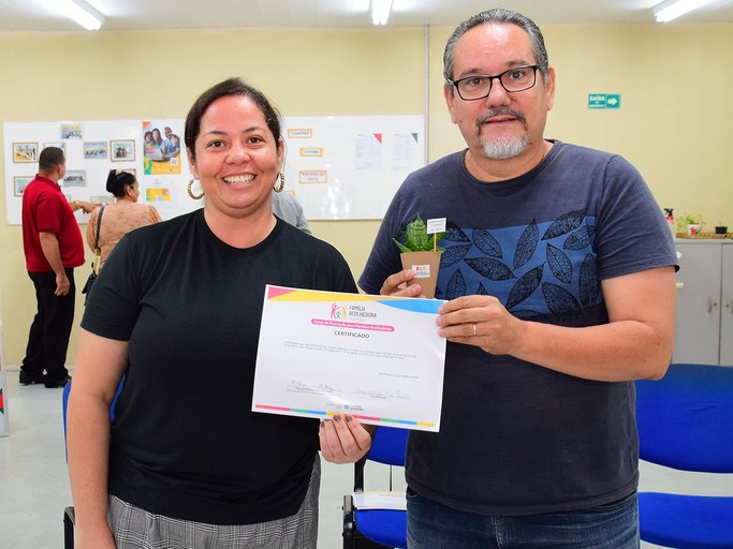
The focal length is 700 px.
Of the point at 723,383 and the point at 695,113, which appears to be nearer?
the point at 723,383

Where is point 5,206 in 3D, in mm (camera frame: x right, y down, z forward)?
(-3326, -628, 6385)

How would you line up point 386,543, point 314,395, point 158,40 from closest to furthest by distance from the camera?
1. point 314,395
2. point 386,543
3. point 158,40

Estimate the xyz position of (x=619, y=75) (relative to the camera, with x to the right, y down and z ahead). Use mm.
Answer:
(2307, -1814, 6363)

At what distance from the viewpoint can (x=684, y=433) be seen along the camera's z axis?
2368 millimetres

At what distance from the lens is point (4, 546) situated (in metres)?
2.97

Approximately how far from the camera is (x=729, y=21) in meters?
6.33

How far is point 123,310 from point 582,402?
88 cm

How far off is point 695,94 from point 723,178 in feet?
2.67

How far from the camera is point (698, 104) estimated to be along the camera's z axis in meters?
6.41

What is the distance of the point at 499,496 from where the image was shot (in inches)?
51.3

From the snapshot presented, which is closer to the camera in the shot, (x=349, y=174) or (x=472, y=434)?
(x=472, y=434)

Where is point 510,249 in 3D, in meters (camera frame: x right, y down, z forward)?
(0.28, -0.05, 1.34)

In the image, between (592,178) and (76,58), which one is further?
(76,58)

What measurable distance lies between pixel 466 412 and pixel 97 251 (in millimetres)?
4450

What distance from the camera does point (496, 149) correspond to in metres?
1.33

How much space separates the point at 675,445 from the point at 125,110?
5.51 metres

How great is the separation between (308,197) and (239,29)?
1.63 m

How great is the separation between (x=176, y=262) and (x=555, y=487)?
83 centimetres

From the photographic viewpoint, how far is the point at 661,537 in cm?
209

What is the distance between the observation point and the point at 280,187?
166 centimetres

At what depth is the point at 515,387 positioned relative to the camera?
51.6 inches

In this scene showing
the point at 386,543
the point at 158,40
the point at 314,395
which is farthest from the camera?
the point at 158,40
